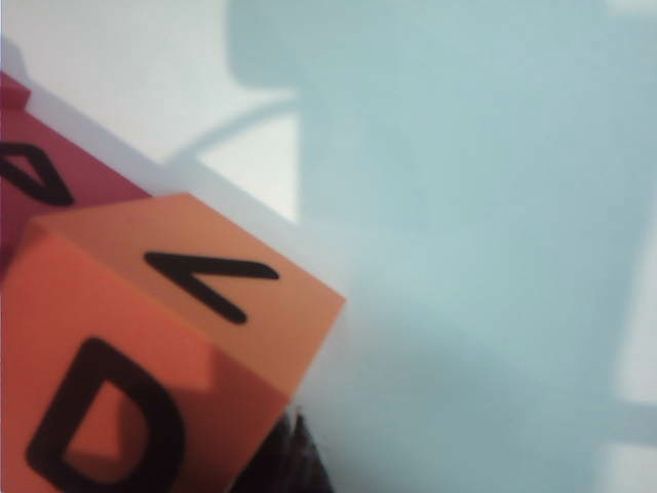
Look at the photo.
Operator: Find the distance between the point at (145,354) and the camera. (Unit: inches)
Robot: Looks like 2.9 in.
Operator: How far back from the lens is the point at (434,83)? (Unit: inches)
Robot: The camera is 4.2 in from the point at (434,83).
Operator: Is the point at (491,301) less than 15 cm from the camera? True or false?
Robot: True.
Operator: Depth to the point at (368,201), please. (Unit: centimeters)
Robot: Close to 11.5 cm.
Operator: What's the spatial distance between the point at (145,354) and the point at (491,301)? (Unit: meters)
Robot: 0.079 m
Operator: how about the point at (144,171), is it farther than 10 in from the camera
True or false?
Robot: False.
